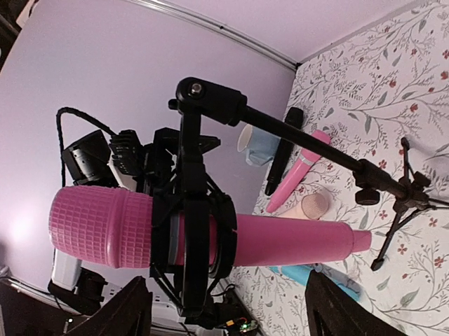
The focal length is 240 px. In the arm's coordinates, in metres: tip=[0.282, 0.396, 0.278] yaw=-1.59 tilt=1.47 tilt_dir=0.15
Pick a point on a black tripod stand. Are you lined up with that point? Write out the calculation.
Black tripod stand: at (220, 103)
Going straight down, the gripper lands at: (435, 297)
Offset right in the picture ≈ 0.041 m, after correcting for the viewing angle (in raw pixels, the point is left of the landing spot)
Offset up in the picture ≈ 0.082 m
Picture right, in the arm's axes = (cos(yaw), sin(yaw)) = (cos(-1.59), sin(-1.59)) = (-0.019, -1.000)
Picture up, in the arm's axes = (-sin(yaw), cos(yaw)) = (1.000, -0.019)
Move = offset right * picture right + offset up * picture up = 0.041 * (-0.019, -1.000) + 0.082 * (1.000, -0.019) = (0.081, -0.043) m
Goal = tip + move = (0.282, 0.396) + (0.081, -0.043) = (0.363, 0.353) m
Length of the move = sqrt(0.081^2 + (-0.043)^2) = 0.092 m
Lined up (within 0.02 m)? 0.092 >= 0.02, so no
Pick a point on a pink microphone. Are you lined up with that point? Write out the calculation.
Pink microphone: at (100, 224)
Going straight down, the gripper lands at: (435, 297)
Offset right in the picture ≈ -0.015 m
Offset up in the picture ≈ 0.023 m
Picture right, in the arm's axes = (cos(yaw), sin(yaw)) = (cos(-1.59), sin(-1.59)) = (-0.019, -1.000)
Picture up, in the arm's axes = (-sin(yaw), cos(yaw)) = (1.000, -0.019)
Move = offset right * picture right + offset up * picture up = -0.015 * (-0.019, -1.000) + 0.023 * (1.000, -0.019) = (0.023, 0.015) m
Goal = tip + move = (0.282, 0.396) + (0.023, 0.015) = (0.305, 0.411) m
Length of the move = sqrt(0.023^2 + 0.015^2) = 0.027 m
Lined up (within 0.02 m)? 0.027 >= 0.02, so no
